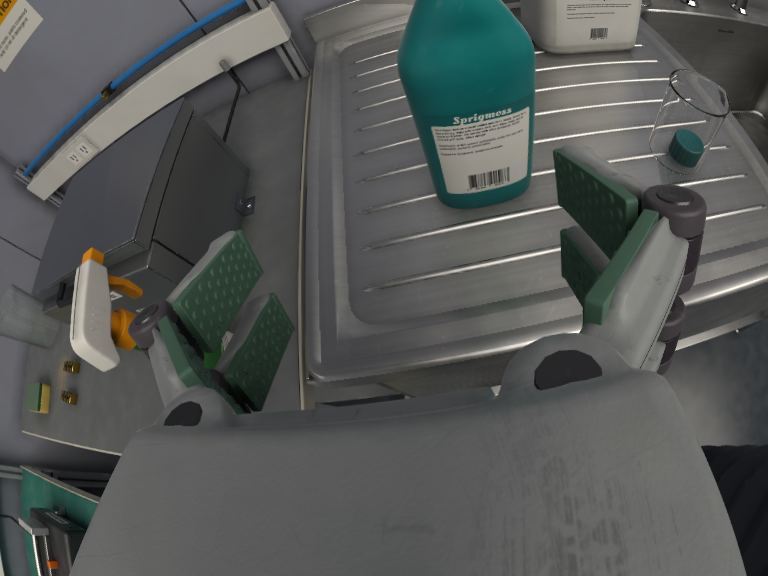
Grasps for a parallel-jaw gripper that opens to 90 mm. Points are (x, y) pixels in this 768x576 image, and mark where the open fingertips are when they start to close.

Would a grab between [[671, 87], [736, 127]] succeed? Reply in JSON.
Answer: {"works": false, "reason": "misses"}

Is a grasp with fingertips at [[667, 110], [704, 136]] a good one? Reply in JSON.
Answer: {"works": false, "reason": "too_narrow"}

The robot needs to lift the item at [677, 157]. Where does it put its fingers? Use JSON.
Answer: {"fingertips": [[647, 101], [719, 150]]}

